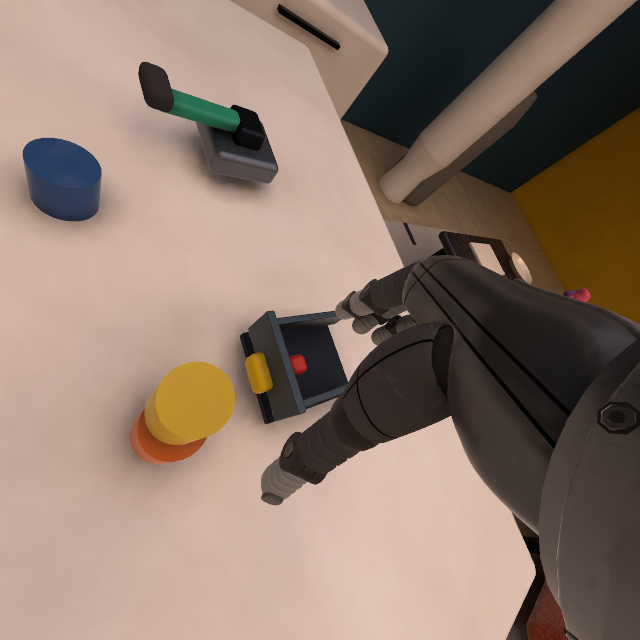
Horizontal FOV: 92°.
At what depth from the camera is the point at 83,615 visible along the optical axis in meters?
0.266

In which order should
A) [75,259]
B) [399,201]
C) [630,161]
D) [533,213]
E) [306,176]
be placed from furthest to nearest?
[533,213] > [630,161] > [399,201] > [306,176] > [75,259]

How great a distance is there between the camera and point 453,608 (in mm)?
487

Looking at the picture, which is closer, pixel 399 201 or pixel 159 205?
pixel 159 205

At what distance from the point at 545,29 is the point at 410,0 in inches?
32.20

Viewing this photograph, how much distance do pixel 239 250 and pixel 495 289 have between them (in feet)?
1.592

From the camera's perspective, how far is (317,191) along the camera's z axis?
70.5 cm

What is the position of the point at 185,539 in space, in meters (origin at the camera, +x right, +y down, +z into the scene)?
(-0.143, 0.233, 0.326)

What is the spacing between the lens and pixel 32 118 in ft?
1.316

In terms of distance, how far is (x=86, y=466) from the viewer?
304mm

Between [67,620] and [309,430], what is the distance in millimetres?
338

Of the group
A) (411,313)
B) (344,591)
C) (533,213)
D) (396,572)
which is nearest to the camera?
(411,313)

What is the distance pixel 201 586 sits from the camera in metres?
0.319

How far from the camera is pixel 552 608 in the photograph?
1.299m

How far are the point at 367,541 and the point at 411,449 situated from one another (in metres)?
0.177

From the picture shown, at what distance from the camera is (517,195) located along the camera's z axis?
4.994 meters

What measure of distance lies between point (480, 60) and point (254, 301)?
3.139 metres

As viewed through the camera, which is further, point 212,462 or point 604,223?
point 604,223

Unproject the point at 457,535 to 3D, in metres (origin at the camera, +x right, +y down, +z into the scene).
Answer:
(0.246, 0.386, 0.551)

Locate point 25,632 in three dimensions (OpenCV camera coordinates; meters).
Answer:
(-0.235, 0.250, 0.246)

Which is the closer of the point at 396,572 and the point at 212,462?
the point at 212,462

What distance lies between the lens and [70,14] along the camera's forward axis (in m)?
0.498

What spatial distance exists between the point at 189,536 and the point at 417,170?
2.454m
